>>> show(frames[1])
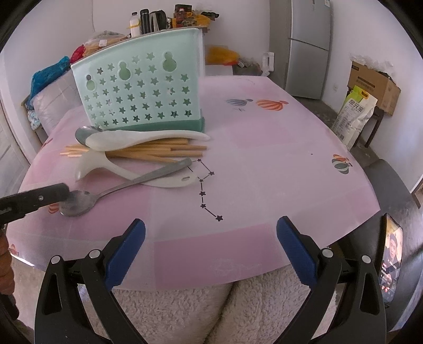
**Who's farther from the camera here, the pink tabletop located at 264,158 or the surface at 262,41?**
the surface at 262,41

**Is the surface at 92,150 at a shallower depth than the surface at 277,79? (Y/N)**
Y

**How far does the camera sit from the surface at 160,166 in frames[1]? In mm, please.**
180 mm

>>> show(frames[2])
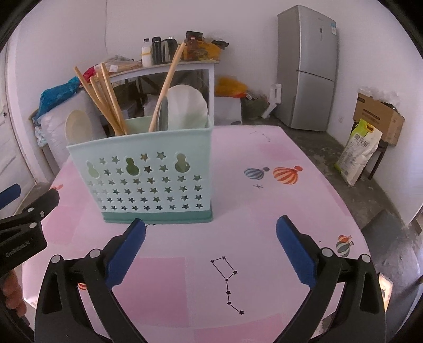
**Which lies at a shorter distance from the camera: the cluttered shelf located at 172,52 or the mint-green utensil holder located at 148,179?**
the mint-green utensil holder

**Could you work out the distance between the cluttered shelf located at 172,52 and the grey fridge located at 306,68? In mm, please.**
1409 mm

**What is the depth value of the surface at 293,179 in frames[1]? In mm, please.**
161 mm

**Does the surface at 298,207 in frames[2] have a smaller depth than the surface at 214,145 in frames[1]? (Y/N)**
N

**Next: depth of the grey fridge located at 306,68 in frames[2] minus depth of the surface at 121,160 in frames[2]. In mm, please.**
1089 mm

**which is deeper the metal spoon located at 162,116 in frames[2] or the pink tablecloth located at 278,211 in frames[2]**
the pink tablecloth

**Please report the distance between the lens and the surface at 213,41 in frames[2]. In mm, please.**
1426 mm

